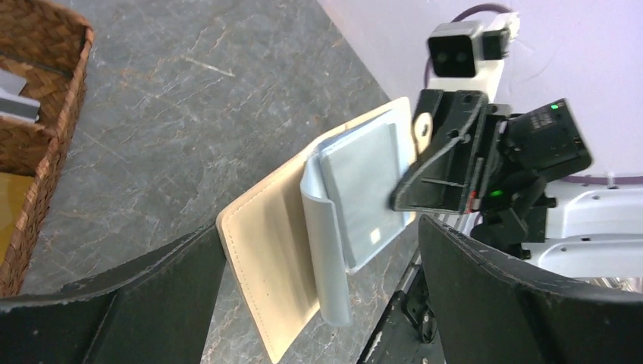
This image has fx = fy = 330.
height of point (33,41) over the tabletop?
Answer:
around 0.034 m
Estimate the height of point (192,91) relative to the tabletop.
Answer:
around 0.000 m
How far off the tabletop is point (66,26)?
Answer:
around 0.065 m
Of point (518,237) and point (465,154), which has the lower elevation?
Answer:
point (518,237)
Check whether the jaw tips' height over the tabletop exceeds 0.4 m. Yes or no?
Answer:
no
